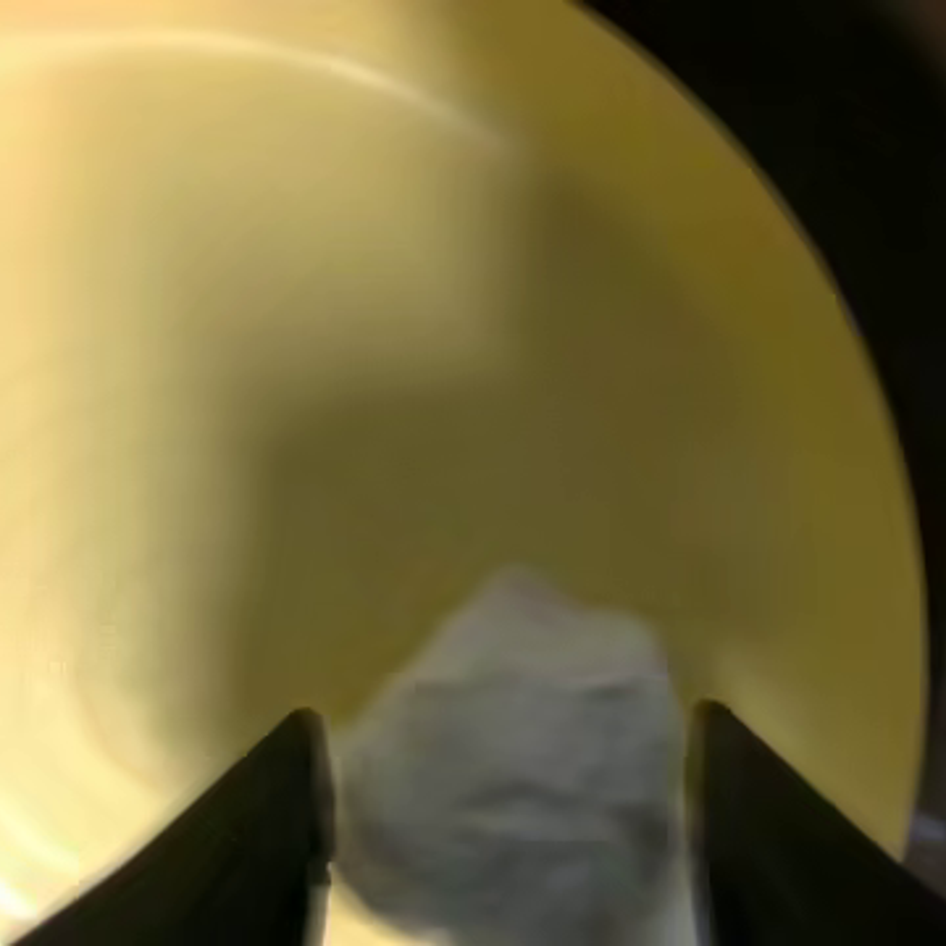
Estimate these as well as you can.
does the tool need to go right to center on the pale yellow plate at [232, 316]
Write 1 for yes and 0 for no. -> 0
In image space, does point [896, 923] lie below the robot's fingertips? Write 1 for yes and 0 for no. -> 1
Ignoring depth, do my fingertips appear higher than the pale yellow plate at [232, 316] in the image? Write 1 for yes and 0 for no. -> 0
